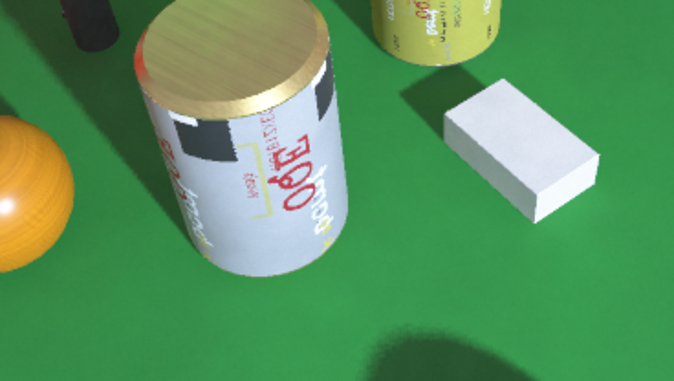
Q1. Of the spot at (233, 96) and the cylinder at (86, 8), which sits deeper in the scene? Return JSON.
A1. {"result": "cylinder at (86, 8)"}

Q2. depth of the spot at (449, 136)
(Unit: millimeters) Return JSON.
A2. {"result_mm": 437}

Q3. The spot at (504, 4) is how far from the camera? (Unit: millimeters) Return JSON.
A3. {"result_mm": 501}

Q4. What is the distance between the spot at (233, 96) and the spot at (504, 4), measured point to point? (Unit: millimeters) Return JSON.
A4. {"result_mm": 230}

Q5. quick q: the spot at (15, 350) farther from cam than the spot at (515, 70)? Return JSON.
A5. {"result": false}

